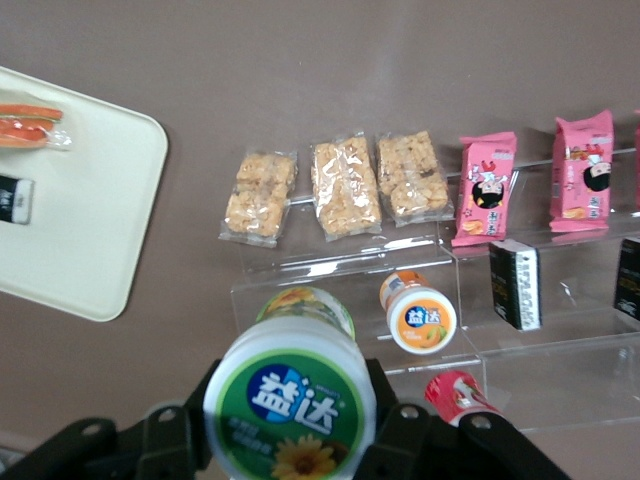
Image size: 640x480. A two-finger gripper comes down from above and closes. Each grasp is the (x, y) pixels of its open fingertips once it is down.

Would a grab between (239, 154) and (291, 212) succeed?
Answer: No

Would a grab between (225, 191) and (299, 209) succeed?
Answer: Yes

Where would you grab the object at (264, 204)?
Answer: [[226, 186], [299, 206]]

